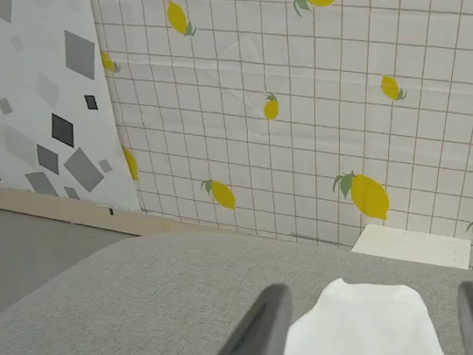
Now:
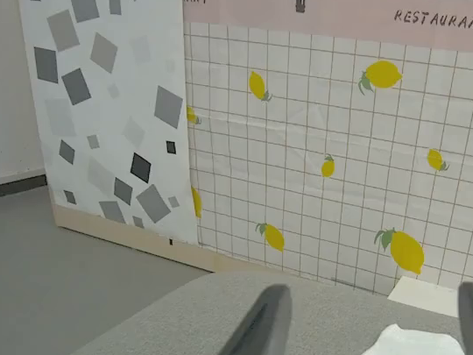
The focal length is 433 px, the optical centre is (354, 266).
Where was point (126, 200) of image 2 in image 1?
[53, 169]
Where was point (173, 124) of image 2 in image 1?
[90, 75]
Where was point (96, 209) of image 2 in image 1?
[24, 183]
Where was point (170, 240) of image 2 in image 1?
[110, 210]
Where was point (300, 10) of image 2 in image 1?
out of view
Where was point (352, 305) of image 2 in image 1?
[292, 262]
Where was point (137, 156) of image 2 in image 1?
[56, 117]
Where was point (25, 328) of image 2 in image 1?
out of view
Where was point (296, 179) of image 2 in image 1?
[237, 125]
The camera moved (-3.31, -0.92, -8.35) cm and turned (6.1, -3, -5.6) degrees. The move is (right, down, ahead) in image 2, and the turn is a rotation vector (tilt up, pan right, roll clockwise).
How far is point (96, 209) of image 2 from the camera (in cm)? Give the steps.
In image 1: (24, 183)
Lens distortion: too large to triangulate
Estimated depth ≈ 129.3 cm
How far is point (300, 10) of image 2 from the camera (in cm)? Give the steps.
In image 1: out of view, so can't triangulate
Estimated depth ≈ 86.3 cm
